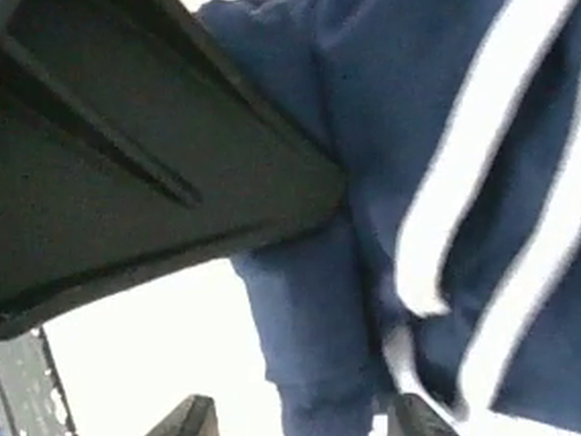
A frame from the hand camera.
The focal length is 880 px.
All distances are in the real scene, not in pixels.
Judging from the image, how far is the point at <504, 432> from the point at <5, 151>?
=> Somewhere around 11.0 centimetres.
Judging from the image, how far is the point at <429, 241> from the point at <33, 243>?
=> Somewhere around 6.6 centimetres.
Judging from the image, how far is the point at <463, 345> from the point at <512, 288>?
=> Somewhere around 1.8 centimetres.
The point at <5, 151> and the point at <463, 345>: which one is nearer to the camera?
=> The point at <5, 151> is in front.
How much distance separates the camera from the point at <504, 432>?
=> I'd say 17.7 centimetres.
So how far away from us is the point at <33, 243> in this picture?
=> The camera is 14.0 centimetres from the point at <33, 243>.
